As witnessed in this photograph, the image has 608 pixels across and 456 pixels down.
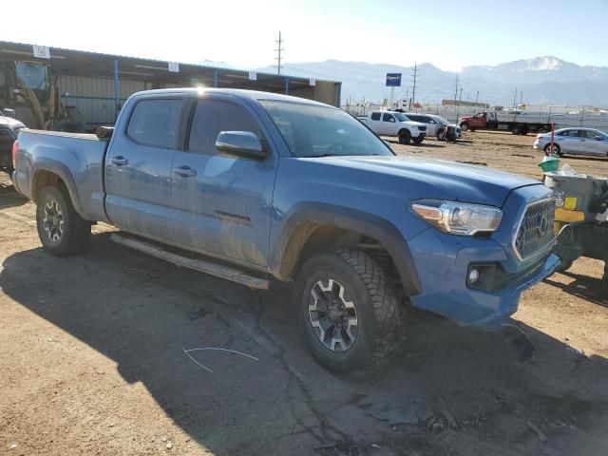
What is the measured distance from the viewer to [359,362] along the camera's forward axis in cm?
334

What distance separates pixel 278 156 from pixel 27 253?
398 cm

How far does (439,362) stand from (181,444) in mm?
1980

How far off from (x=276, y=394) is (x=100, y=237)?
4.52 metres

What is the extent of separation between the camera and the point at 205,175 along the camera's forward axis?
13.5ft

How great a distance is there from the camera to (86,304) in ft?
15.1

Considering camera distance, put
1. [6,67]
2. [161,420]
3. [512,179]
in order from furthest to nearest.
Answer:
[6,67] > [512,179] > [161,420]

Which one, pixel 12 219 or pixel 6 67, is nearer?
pixel 12 219

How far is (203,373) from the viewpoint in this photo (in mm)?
3479

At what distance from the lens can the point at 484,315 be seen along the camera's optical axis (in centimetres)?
298

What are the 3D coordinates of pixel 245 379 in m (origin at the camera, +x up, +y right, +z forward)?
(-1.02, -0.39, 3.42)

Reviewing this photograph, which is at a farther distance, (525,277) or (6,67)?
(6,67)

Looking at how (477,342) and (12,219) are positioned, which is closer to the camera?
(477,342)

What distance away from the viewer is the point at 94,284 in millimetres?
5094

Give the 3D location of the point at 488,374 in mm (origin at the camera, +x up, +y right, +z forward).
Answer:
(-1053, 1325, 3635)

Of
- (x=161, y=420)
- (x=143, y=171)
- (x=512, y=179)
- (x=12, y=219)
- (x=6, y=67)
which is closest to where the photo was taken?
(x=161, y=420)

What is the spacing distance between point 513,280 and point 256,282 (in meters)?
1.81

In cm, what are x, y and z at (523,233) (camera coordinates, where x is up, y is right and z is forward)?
(-3, 141, 326)

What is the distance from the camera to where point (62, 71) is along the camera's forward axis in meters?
28.7

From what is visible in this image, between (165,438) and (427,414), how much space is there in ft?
5.10

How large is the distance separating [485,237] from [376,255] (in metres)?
0.81

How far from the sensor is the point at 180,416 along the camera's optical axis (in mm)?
2994

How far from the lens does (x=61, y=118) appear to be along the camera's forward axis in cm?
2131
